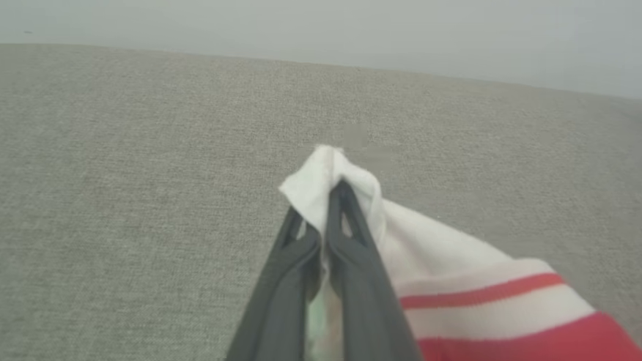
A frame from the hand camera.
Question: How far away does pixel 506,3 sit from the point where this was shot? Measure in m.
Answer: 0.475 metres

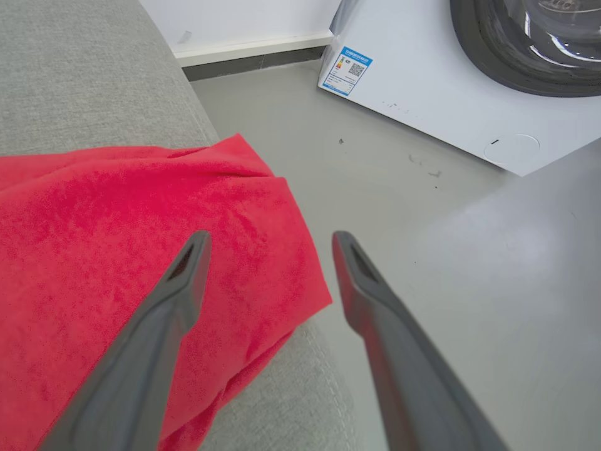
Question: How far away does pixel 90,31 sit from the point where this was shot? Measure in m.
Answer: 0.202 metres

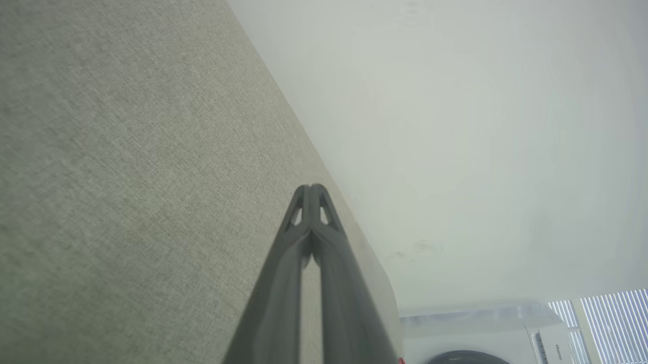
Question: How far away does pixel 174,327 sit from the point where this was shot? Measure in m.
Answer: 0.144 metres

